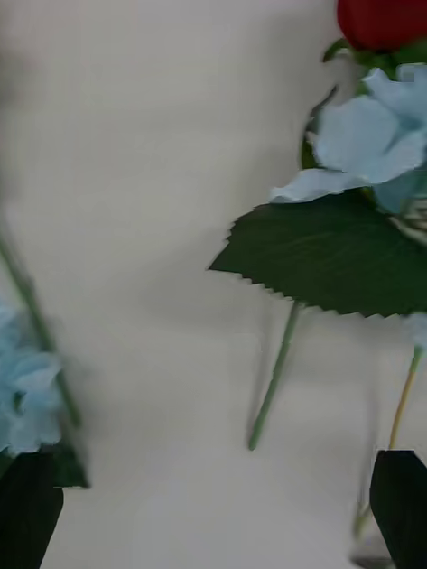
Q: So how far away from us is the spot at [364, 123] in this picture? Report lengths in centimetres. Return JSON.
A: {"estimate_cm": 15.1}
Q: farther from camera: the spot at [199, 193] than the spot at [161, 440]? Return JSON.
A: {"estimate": false}
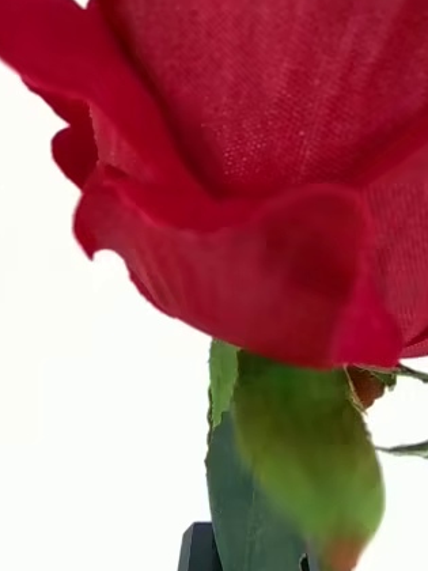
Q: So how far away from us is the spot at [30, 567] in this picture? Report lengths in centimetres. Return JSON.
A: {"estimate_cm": 15.9}
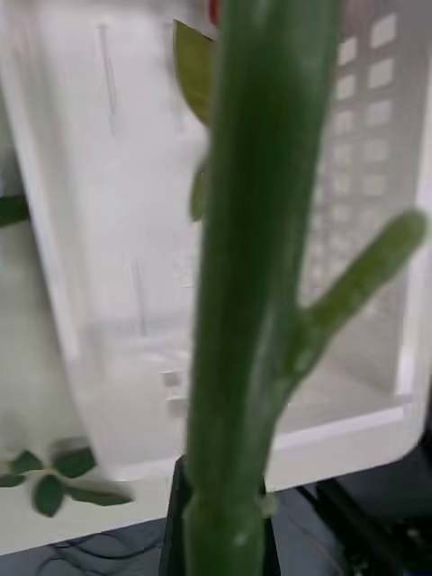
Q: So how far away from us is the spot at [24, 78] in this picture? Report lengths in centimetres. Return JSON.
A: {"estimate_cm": 25.7}
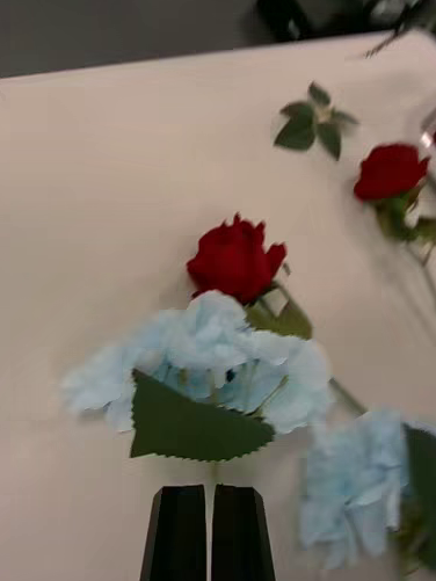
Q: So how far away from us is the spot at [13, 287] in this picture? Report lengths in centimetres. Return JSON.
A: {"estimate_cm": 32.6}
